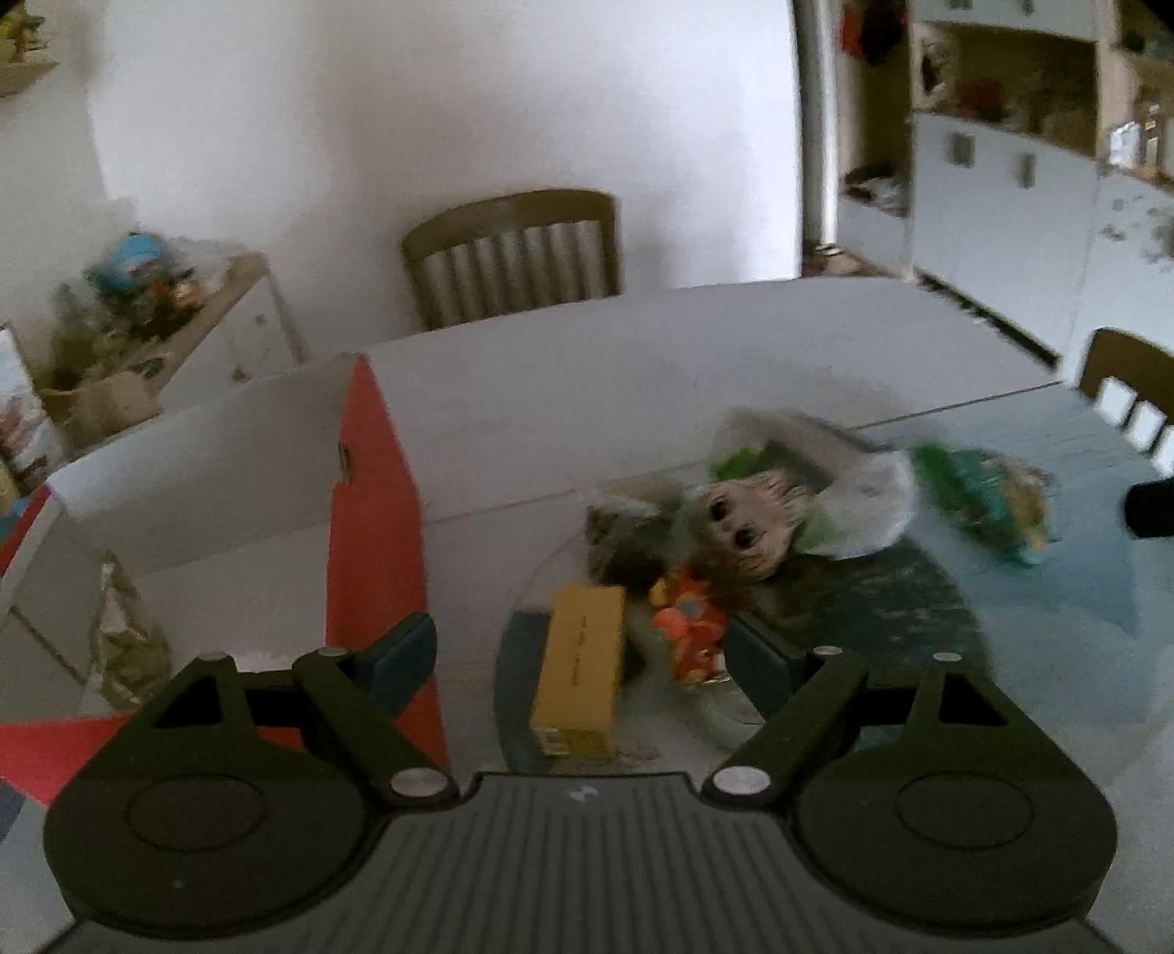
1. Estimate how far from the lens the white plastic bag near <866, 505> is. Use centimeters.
Close to 24.4cm.
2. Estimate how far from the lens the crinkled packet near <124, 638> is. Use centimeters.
About 21.4cm.
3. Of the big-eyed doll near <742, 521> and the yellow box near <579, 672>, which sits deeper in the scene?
The big-eyed doll is further away.
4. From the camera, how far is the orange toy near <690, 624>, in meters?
It's roughly 0.220m from the lens.
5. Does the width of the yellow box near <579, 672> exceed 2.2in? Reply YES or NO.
NO.
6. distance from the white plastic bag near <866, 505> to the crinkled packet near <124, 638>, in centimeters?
It comes to 39.8cm.
